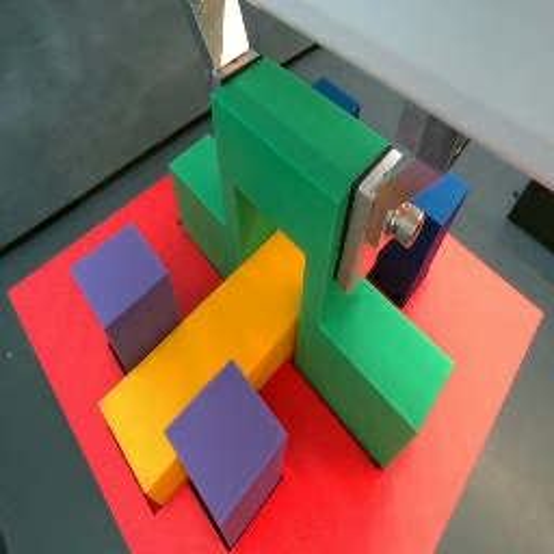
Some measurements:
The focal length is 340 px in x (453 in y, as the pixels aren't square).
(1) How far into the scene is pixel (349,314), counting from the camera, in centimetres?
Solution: About 15.4 centimetres from the camera.
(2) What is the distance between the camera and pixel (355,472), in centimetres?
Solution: Maybe 16.2 centimetres.
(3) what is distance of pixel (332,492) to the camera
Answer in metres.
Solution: 0.158 metres, roughly.
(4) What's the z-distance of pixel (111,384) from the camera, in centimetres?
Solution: Approximately 17.7 centimetres.
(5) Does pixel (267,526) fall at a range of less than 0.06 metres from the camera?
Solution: nope
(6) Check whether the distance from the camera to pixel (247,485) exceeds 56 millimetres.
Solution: yep
